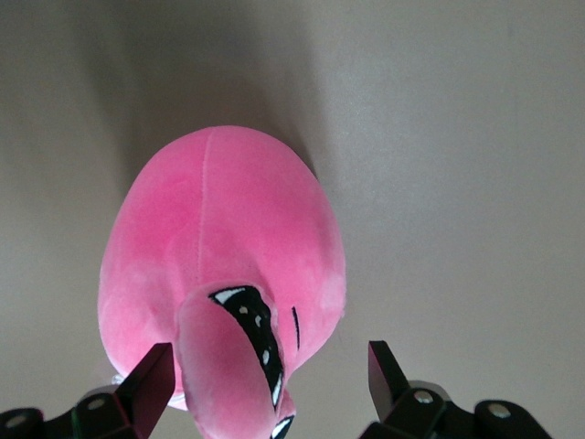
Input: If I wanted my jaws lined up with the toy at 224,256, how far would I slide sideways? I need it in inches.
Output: Estimate: 0.8 in to the left.
